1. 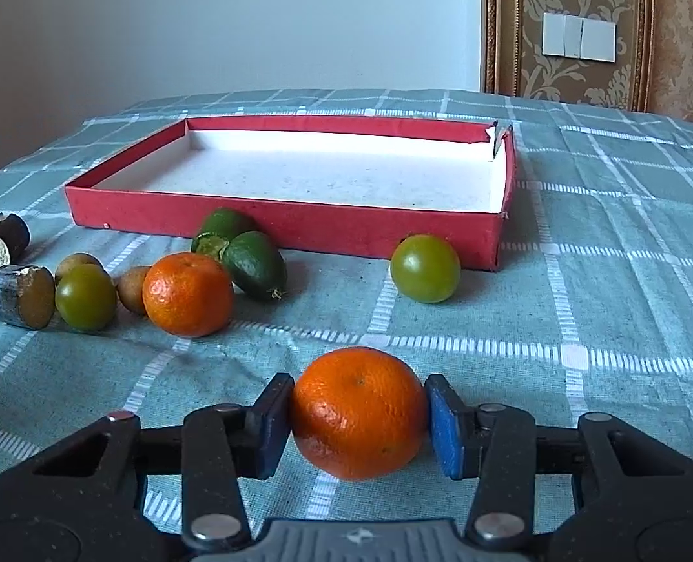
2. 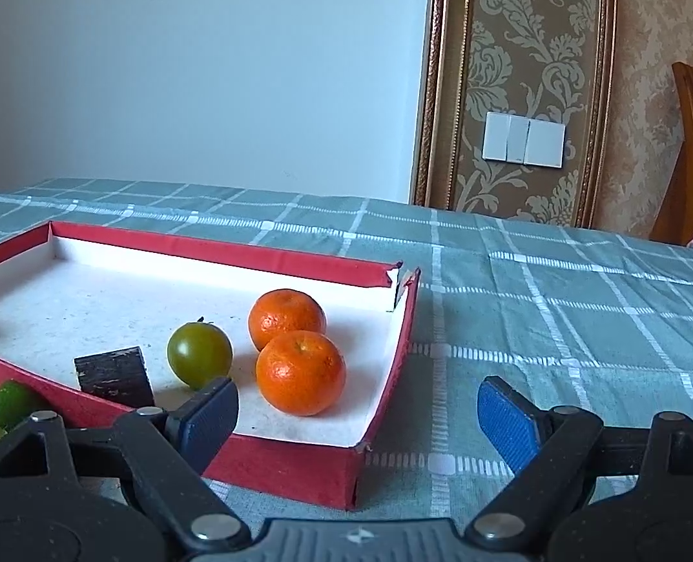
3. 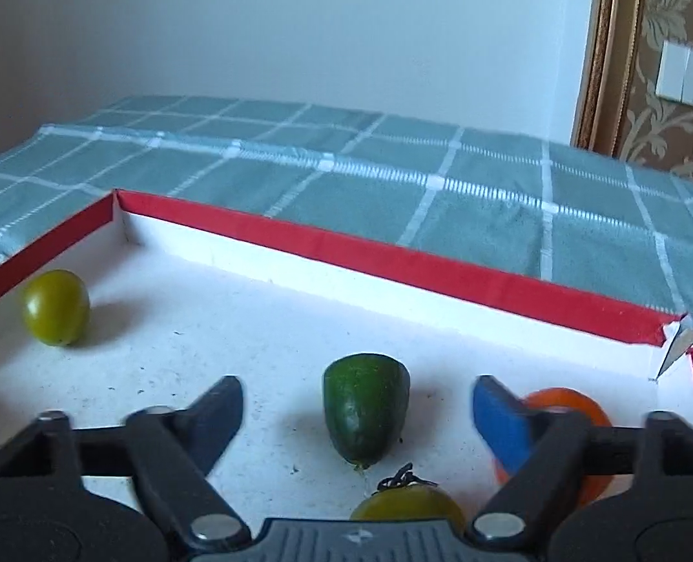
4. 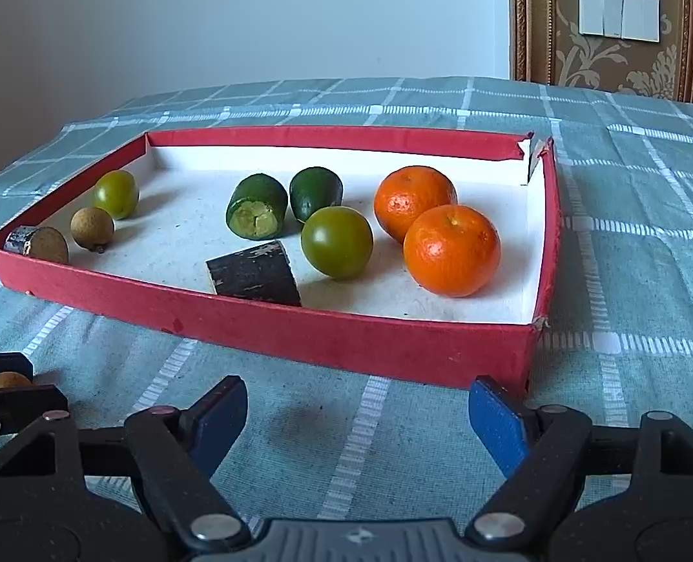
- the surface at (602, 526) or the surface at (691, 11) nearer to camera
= surface at (602, 526)
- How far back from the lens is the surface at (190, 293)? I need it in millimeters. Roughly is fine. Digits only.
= 185
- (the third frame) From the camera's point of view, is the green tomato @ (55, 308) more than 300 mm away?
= No.
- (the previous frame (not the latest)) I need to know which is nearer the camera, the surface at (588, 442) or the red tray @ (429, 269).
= surface at (588, 442)
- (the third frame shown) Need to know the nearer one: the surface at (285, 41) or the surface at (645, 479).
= surface at (645, 479)
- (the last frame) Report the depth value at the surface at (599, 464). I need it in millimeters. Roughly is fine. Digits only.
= 81
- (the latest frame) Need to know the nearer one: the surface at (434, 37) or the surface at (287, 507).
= surface at (287, 507)
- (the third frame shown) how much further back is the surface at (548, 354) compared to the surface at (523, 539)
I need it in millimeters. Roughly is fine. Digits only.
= 152
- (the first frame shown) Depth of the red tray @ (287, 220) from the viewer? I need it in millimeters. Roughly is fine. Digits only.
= 280
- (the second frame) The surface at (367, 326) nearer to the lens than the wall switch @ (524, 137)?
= Yes.
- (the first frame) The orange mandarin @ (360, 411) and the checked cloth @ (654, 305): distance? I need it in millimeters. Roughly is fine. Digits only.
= 198
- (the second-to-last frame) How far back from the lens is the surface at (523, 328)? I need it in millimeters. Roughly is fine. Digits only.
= 208
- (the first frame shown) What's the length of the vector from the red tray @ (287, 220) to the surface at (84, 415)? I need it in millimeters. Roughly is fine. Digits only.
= 157
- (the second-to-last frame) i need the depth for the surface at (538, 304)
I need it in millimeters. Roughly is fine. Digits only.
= 204
